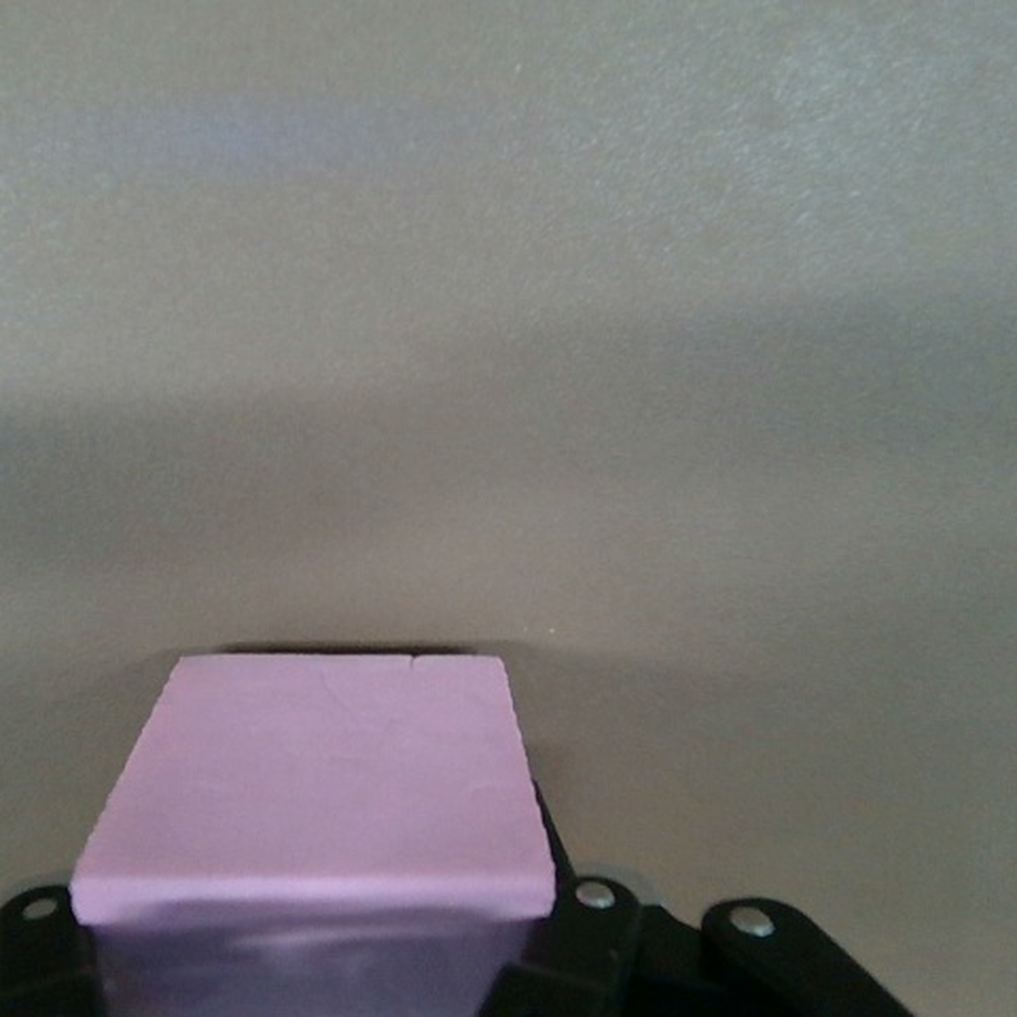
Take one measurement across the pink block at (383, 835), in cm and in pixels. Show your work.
True span ~ 6.1 cm
Edge pixels: (92, 835), (543, 835)
Apparent span = 543 - 92 = 451 px
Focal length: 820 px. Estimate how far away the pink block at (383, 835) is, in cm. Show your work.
Depth = focal length * true span / apparent span = 820 * 6.1 / 451 = 11.1 cm
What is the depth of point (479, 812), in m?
0.113
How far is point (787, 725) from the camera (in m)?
0.175
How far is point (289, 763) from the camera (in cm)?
12.4
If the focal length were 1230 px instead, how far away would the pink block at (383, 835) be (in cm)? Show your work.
Depth = focal length * true span / apparent span = 1230 * 6.1 / 451 = 16.6 cm
